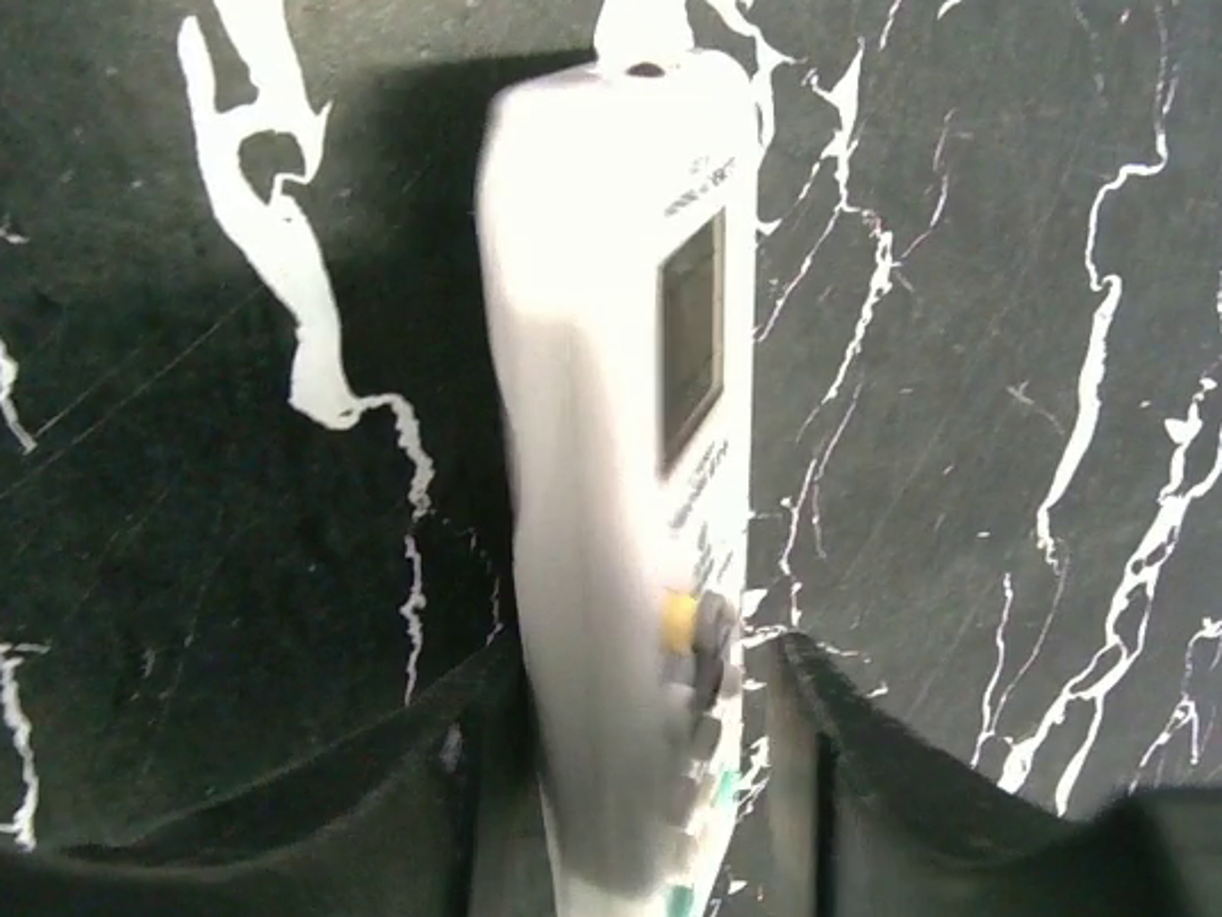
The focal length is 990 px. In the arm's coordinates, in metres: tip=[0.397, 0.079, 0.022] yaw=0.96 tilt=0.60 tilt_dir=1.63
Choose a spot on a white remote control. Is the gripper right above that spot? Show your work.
White remote control: pixel (624, 144)
Spot straight below the gripper: (643, 652)
Error right in the picture ≈ -0.009 m
Error up in the picture ≈ 0.074 m
Picture right, in the arm's axes = (cos(yaw), sin(yaw)) = (cos(0.96), sin(0.96)) = (0.574, 0.819)
Picture up, in the arm's axes = (-sin(yaw), cos(yaw)) = (-0.819, 0.574)
Move = error right · picture right + error up · picture up = -0.009 · (0.574, 0.819) + 0.074 · (-0.819, 0.574) = (-0.066, 0.035) m
New position = tip + move = (0.397, 0.079) + (-0.066, 0.035) = (0.331, 0.114) m
Distance to move = √((-0.066)² + 0.035²) = 0.075 m
Lined up (within 0.02 m)? 0.075 ≥ 0.02, so no
